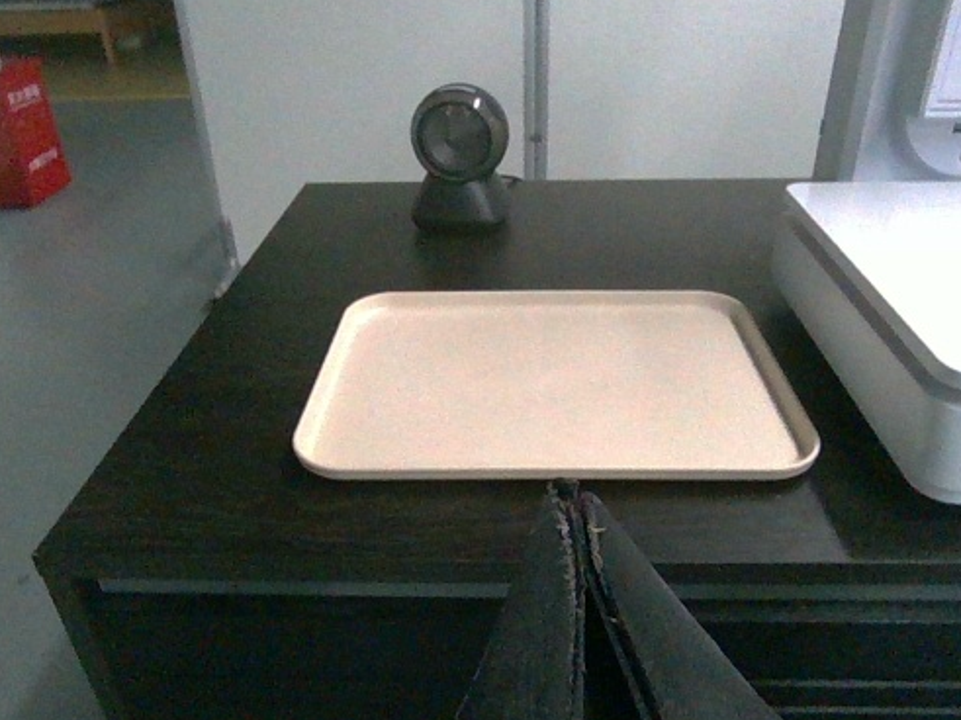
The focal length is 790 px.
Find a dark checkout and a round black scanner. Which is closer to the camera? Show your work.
Dark checkout: at (245, 437), depth ≈ 48.4 cm
Round black scanner: at (462, 155), depth ≈ 74.3 cm
Compare the depths: 48.4 < 74.3
Closer to the camera: dark checkout
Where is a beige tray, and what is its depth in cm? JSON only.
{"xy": [558, 382], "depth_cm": 52.8}
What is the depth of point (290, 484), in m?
0.444
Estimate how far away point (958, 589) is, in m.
0.382
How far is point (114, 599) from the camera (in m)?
0.415
